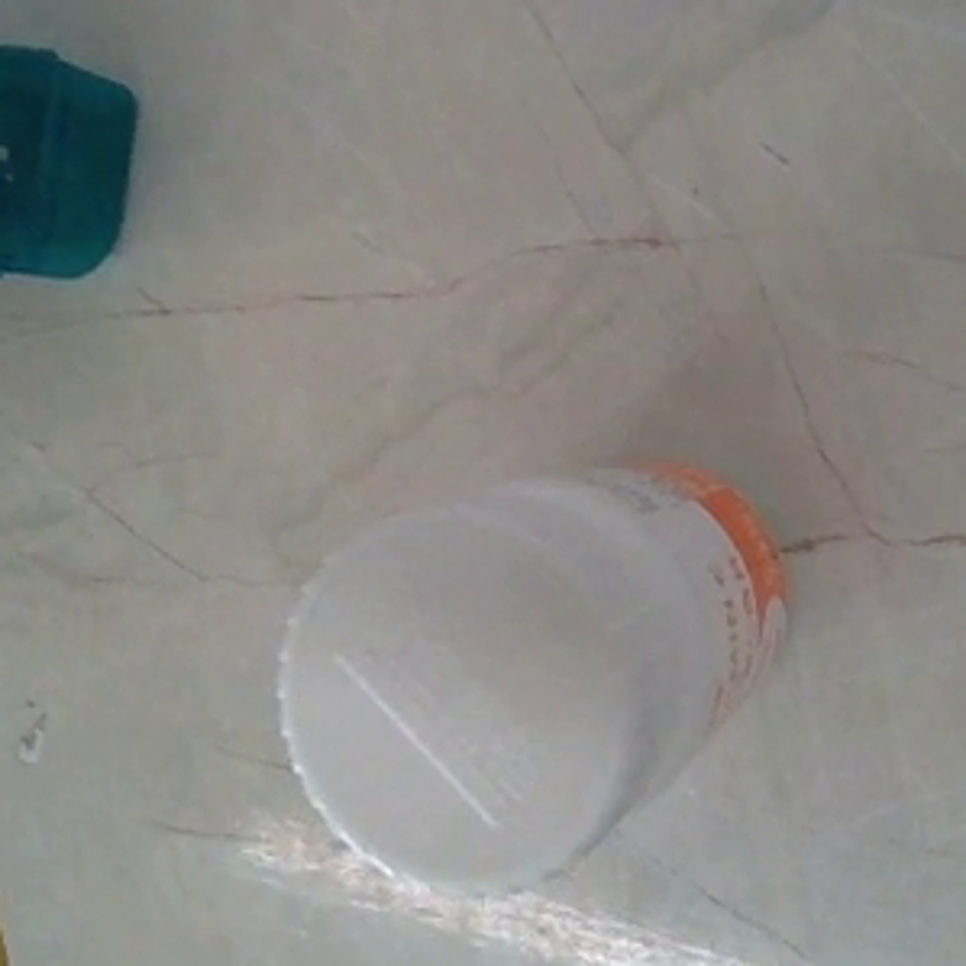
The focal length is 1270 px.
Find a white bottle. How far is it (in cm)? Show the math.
Pixel: (525, 670)
Opposite edges: (407, 512), (652, 796)
Size in pixels = sqrt((652 - 407)^2 + (796 - 512)^2) = 375 px
True size ≈ 3.9 cm
Distance from the camera = focal length * true size / size in pixels = 1270 * 3.9 / 375 = 13.2 cm
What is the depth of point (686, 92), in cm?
20.3
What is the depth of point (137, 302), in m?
0.242
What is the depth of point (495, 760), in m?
0.126
